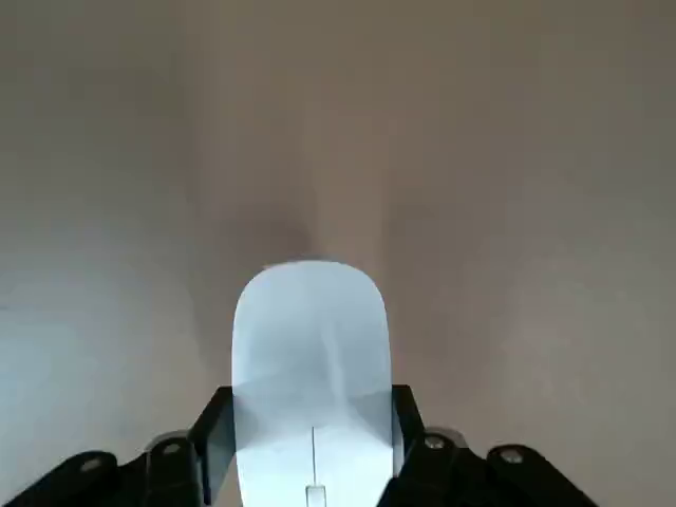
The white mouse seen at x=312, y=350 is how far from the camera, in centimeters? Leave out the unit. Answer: 14.6
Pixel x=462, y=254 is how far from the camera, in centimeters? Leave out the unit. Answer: 21.9
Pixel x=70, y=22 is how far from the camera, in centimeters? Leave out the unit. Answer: 21.1
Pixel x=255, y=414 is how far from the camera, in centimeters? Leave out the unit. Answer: 14.5
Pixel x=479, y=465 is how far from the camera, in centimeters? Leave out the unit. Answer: 10.2
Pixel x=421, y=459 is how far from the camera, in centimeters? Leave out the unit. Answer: 9.7
